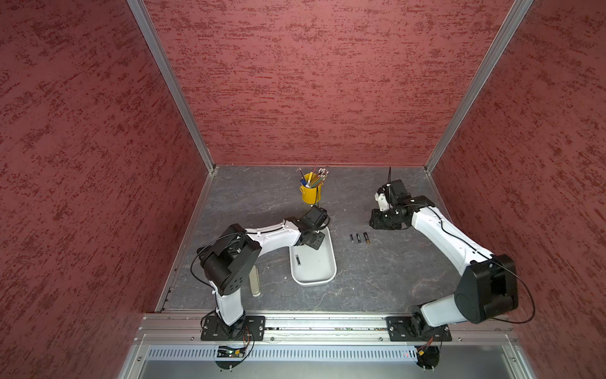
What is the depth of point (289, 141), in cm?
114.9
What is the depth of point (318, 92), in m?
0.941
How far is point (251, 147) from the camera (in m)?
1.173
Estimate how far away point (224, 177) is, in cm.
118.9
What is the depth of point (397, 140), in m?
1.145
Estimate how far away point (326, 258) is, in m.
0.910
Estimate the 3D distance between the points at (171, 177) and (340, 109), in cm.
76.1
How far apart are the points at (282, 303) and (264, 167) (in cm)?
69.1
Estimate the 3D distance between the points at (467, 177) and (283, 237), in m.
0.858
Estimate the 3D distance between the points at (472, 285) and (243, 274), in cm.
45.6
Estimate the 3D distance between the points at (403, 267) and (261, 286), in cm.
54.9
